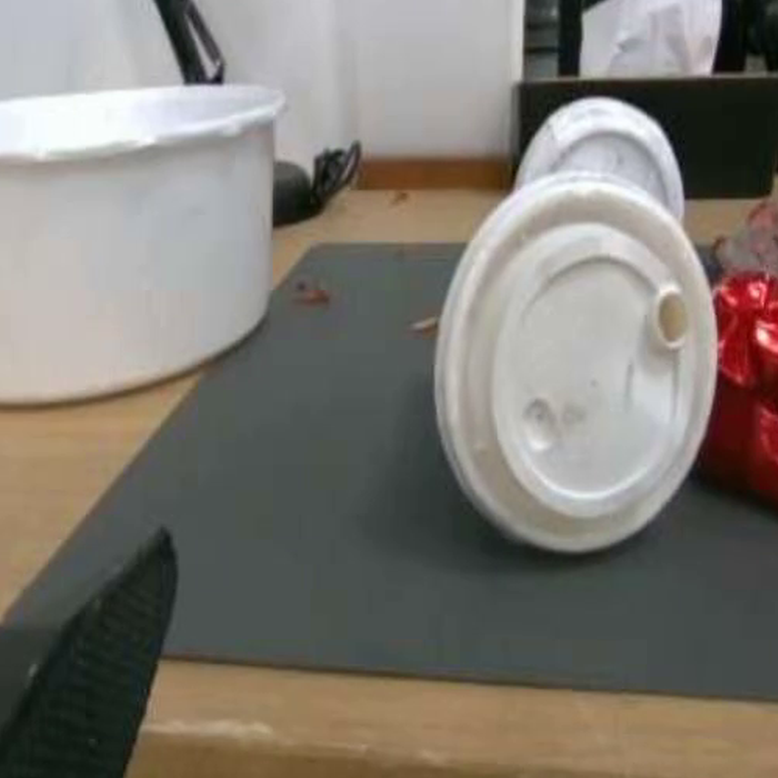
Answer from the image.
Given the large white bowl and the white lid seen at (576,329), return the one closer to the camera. The white lid
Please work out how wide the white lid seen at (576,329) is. 86 mm
